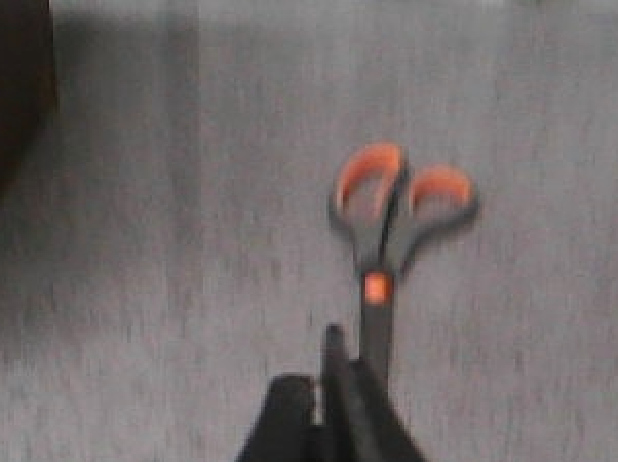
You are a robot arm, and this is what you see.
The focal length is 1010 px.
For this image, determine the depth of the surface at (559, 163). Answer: About 0.592 metres.
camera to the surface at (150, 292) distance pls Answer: About 0.482 metres.
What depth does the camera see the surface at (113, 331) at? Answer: About 0.459 metres.
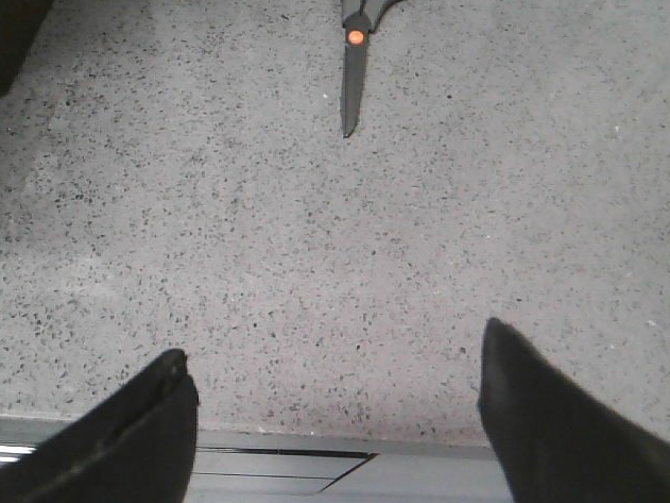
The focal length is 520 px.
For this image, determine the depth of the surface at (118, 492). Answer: About 0.079 metres.
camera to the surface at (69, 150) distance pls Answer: About 0.287 metres.
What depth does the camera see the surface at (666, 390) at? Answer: About 0.268 metres.
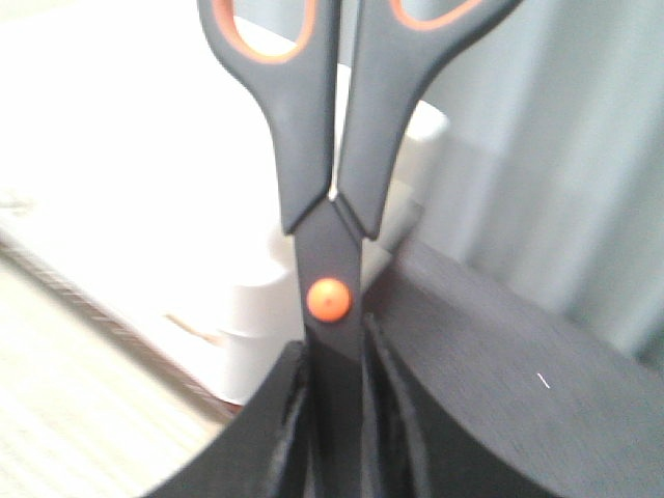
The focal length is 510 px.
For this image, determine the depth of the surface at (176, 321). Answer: About 0.287 metres.
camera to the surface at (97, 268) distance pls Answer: About 0.316 metres.
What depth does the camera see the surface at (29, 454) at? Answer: About 0.332 metres.
